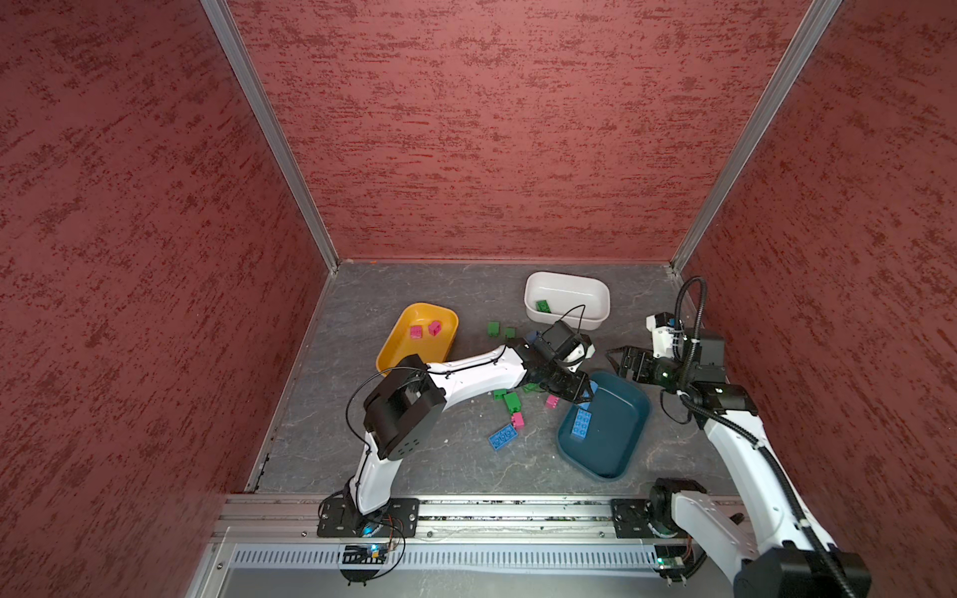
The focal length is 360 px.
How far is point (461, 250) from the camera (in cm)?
125.5
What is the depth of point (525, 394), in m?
0.939
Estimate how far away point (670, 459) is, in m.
0.841
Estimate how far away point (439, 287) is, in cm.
118.1
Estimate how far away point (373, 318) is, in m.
1.096
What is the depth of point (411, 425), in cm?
48.3
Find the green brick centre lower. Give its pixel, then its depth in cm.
(513, 405), 88.8 cm
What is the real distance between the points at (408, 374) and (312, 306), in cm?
79.1
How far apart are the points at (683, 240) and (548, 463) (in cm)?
86.7
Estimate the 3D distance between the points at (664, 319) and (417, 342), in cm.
63.2
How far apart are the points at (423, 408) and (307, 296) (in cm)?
80.8
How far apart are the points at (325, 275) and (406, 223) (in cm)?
36.0
